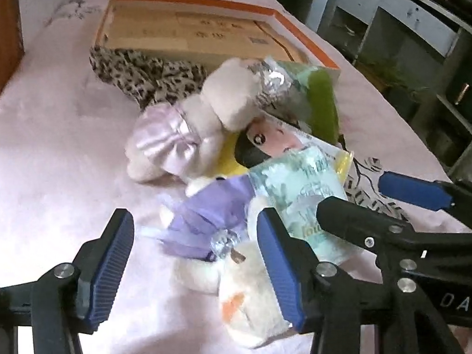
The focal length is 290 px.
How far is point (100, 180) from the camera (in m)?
0.191
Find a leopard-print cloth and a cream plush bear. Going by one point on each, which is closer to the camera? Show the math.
Leopard-print cloth: at (150, 81), depth ≈ 25.2 cm
Cream plush bear: at (178, 139), depth ≈ 18.6 cm
Depths: 18.6 < 25.2
Answer: cream plush bear
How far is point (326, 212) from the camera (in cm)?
12.8
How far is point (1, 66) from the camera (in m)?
0.253
